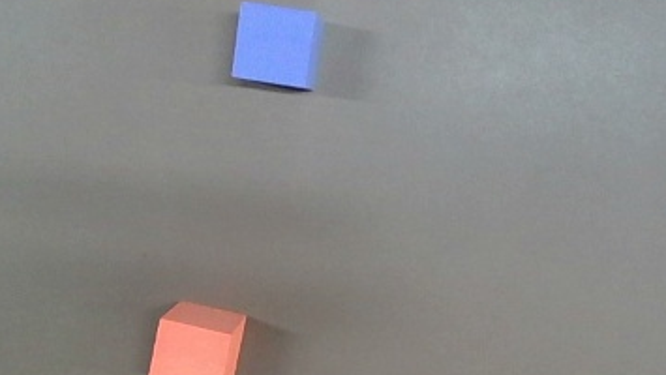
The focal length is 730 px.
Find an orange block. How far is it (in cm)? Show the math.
Position in the image: (197, 342)
Edges: (156, 342), (237, 360)
Size in the image = sqrt((237 - 156)^2 + (360 - 342)^2) = 83 px
Physical size ≈ 6.8 cm
Distance from the camera = focal length * physical size / size in the image = 730 * 6.8 / 83 = 59.8 cm
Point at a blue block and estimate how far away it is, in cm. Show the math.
Position in the image: (278, 45)
Edges: (236, 38), (318, 52)
Size in the image = sqrt((318 - 236)^2 + (52 - 38)^2) = 83 px
Physical size ≈ 6.4 cm
Distance from the camera = focal length * physical size / size in the image = 730 * 6.4 / 83 = 56.3 cm
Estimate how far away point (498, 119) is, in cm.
62.3
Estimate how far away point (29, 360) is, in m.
0.668
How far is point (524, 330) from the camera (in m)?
0.645
